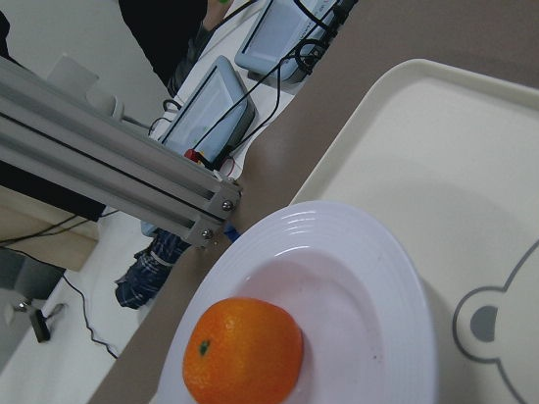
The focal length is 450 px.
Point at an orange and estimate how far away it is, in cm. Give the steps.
Position in the image: (242, 358)
Edge pixels: (188, 346), (299, 368)
Size in pixels = sqrt((299 - 188)^2 + (368 - 346)^2) = 113 px
True size ≈ 6.6 cm
Distance = focal length * true size / size in pixels = 450 * 6.6 / 113 = 26.3 cm
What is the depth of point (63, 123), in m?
0.328
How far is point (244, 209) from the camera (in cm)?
40.3
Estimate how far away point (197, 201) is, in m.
0.402
